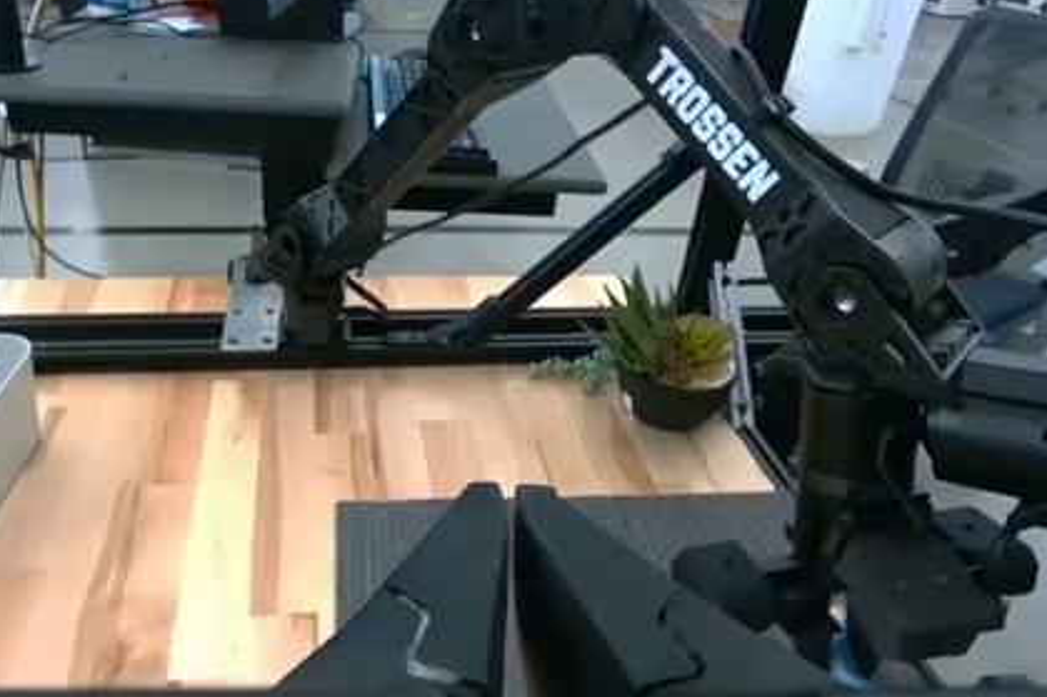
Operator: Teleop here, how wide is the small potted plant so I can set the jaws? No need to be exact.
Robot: 5 inches
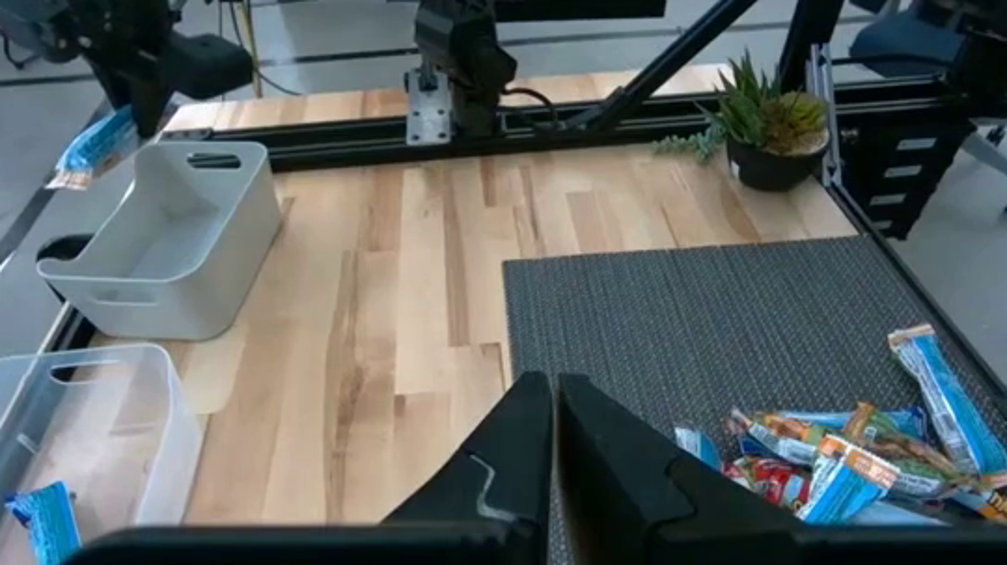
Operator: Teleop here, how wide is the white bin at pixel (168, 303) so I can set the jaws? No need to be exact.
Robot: 9 inches
